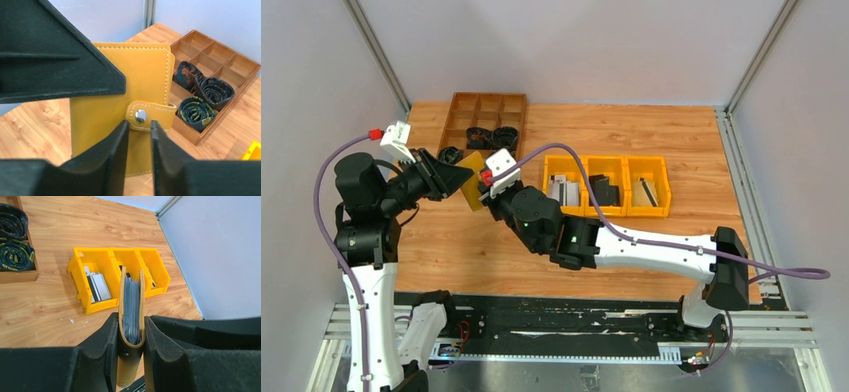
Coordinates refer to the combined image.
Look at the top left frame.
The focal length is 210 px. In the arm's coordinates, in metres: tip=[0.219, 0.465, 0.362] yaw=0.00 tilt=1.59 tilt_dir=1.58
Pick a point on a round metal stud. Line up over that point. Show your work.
Round metal stud: pixel (141, 115)
Where the gripper would land: (140, 125)
Error right in the picture ≈ 0.001 m
Error up in the picture ≈ 0.001 m
Picture right, in the arm's axes = (cos(yaw), sin(yaw)) = (cos(0.00), sin(0.00)) = (1.000, 0.000)
Picture up, in the arm's axes = (-sin(yaw), cos(yaw)) = (0.000, 1.000)
Move = error right × picture right + error up × picture up = 0.001 × (1.000, 0.000) + 0.001 × (0.000, 1.000) = (0.001, 0.001) m
Goal = tip + move = (0.219, 0.465) + (0.001, 0.001) = (0.220, 0.466) m
Distance to move = √(0.001² + 0.001²) = 0.001 m
Lined up before moving (within 0.02 m)? 0.001 < 0.02, so yes
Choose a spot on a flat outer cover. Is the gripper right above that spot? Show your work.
Flat outer cover: pixel (139, 75)
Where the gripper would land: (140, 125)
Error right in the picture ≈ -0.002 m
Error up in the picture ≈ 0.022 m
Picture right, in the arm's axes = (cos(yaw), sin(yaw)) = (cos(0.00), sin(0.00)) = (1.000, 0.000)
Picture up, in the arm's axes = (-sin(yaw), cos(yaw)) = (0.000, 1.000)
Move = error right × picture right + error up × picture up = -0.002 × (1.000, 0.000) + 0.022 × (0.000, 1.000) = (-0.002, 0.022) m
Goal = tip + move = (0.219, 0.465) + (-0.002, 0.022) = (0.217, 0.487) m
Distance to move = √((-0.002)² + 0.022²) = 0.022 m
Lined up (within 0.02 m)? 0.022 ≥ 0.02, so no
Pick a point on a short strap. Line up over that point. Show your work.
Short strap: pixel (158, 114)
Where the gripper would land: (140, 125)
Error right in the picture ≈ 0.013 m
Error up in the picture ≈ 0.006 m
Picture right, in the arm's axes = (cos(yaw), sin(yaw)) = (cos(0.00), sin(0.00)) = (1.000, 0.000)
Picture up, in the arm's axes = (-sin(yaw), cos(yaw)) = (0.000, 1.000)
Move = error right × picture right + error up × picture up = 0.013 × (1.000, 0.000) + 0.006 × (0.000, 1.000) = (0.013, 0.006) m
Goal = tip + move = (0.219, 0.465) + (0.013, 0.006) = (0.232, 0.471) m
Distance to move = √(0.013² + 0.006²) = 0.014 m
Lined up before moving (within 0.02 m)? 0.014 < 0.02, so yes
